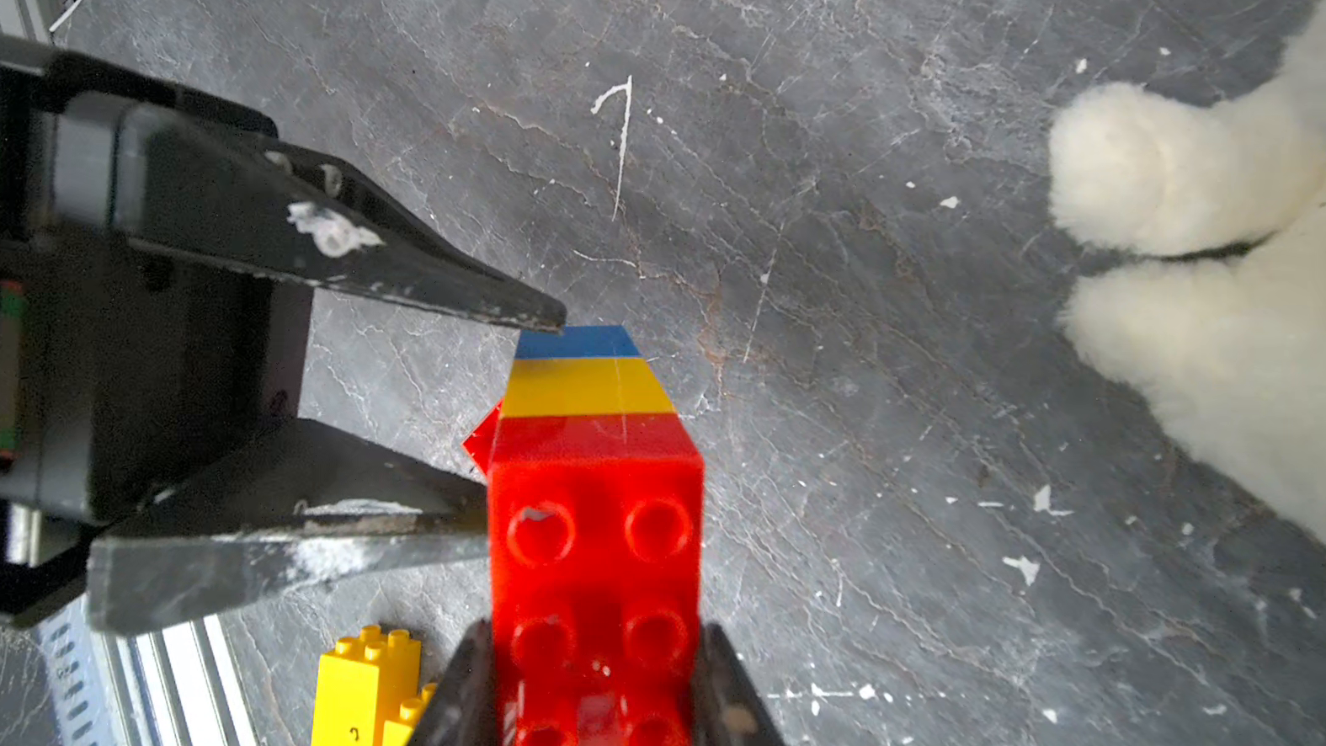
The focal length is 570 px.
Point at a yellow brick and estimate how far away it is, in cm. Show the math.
Position in the image: (368, 679)
Edge pixels: (316, 689), (399, 702)
Span in pixels = √((399 - 316)² + (702 - 689)²) = 84 px
Actual span ≈ 3.7 cm
Distance = focal length × actual span / span in pixels = 570 × 3.7 / 84 = 25.1 cm
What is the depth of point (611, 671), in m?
0.080
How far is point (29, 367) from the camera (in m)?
0.095
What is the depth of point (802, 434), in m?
0.235
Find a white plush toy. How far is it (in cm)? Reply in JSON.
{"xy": [1277, 349], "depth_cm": 15.1}
